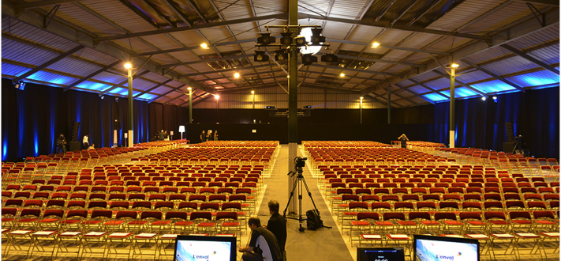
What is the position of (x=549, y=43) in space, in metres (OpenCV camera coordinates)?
(13.23, -4.29, 15.66)

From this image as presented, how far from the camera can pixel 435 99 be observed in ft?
114

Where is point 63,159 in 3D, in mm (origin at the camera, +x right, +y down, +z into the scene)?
(-11071, 1469, 16250)

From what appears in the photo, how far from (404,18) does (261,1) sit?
7.39 m

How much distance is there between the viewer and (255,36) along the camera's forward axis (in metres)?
21.6

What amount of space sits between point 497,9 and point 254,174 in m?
13.0

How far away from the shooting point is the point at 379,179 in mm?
9469

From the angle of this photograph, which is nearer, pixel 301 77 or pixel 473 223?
pixel 473 223

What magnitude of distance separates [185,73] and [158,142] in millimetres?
7994

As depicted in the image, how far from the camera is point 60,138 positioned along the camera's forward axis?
71.7 feet

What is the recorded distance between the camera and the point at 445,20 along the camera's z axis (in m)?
15.9

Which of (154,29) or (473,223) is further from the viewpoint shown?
(154,29)

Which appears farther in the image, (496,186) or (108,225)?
(496,186)

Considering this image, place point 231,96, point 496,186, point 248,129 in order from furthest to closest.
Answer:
point 231,96
point 248,129
point 496,186

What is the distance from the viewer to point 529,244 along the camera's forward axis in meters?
6.06

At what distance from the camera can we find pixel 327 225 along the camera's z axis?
7.21 meters

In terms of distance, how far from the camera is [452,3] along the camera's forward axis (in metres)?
14.1

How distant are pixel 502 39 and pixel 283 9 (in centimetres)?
1147

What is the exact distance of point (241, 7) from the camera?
1664cm

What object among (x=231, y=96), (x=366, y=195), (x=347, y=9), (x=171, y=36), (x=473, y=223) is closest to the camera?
(x=473, y=223)

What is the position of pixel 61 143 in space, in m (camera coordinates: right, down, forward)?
(-14.85, 0.88, 21.56)

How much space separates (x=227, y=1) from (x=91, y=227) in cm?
1223

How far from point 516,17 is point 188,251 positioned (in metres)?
17.7
